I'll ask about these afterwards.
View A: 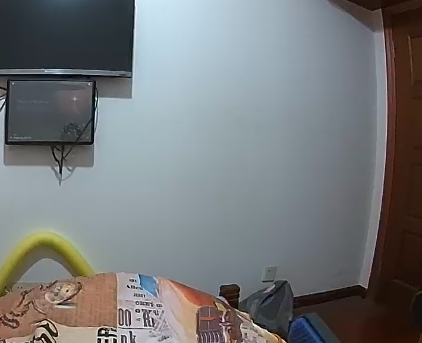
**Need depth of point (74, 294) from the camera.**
Maybe 0.78 m.

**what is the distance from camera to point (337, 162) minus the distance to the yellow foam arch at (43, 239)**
About 0.74 m further away.

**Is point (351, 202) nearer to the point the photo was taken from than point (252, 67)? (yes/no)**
no

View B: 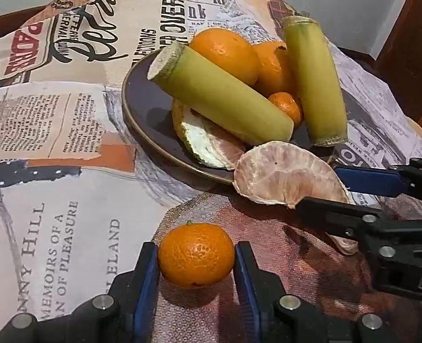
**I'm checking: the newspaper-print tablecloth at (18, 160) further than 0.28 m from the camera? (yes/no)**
no

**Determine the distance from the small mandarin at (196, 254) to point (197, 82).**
About 0.11 m, straight-line.

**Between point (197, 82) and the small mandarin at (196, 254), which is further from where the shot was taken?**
Point (197, 82) is more distant.

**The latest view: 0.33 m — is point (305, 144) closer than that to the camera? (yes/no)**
yes

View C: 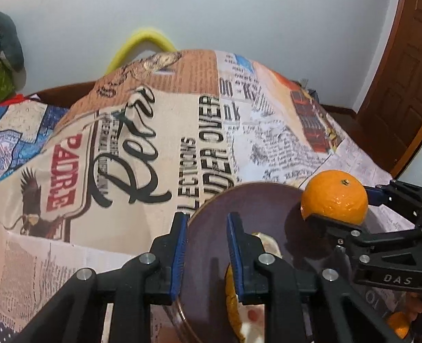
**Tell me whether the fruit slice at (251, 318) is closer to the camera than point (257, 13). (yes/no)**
yes

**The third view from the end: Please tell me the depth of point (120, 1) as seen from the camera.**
The depth is 1.55 m.

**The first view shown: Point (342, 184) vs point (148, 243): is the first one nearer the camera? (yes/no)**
no

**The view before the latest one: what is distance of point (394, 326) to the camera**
Roughly 0.13 m from the viewpoint.

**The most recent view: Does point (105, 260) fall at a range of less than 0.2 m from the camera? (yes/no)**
yes

